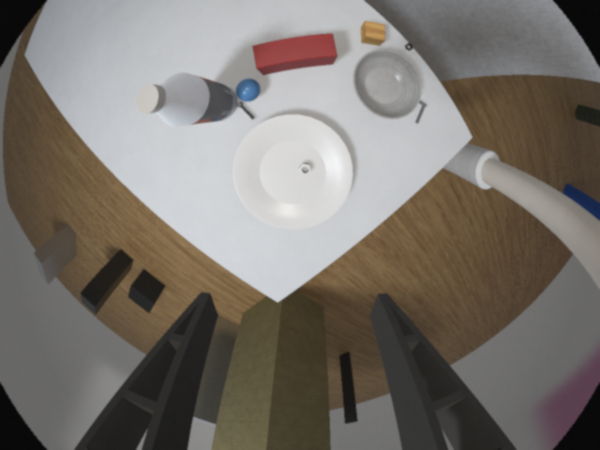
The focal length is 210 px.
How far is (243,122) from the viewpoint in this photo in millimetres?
323

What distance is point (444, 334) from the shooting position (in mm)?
1908

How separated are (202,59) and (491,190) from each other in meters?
1.74

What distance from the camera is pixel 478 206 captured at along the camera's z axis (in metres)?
1.12

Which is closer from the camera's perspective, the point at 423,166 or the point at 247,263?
the point at 423,166

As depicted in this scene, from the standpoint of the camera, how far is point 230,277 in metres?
1.46

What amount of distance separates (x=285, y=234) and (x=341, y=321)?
60.54 inches

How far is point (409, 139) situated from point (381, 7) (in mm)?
704

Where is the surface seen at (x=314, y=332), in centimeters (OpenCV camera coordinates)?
(9.8, 72.2, 128.8)

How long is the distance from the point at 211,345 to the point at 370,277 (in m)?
1.37

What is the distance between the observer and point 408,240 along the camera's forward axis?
1.26 m

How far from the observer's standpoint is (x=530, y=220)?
1.14 metres

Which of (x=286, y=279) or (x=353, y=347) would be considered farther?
(x=353, y=347)

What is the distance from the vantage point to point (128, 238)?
1330mm

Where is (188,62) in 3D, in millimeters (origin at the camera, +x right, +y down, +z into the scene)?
(-200, -293, 262)

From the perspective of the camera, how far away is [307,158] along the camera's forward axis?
1.146 feet

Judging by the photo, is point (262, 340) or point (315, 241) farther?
point (262, 340)
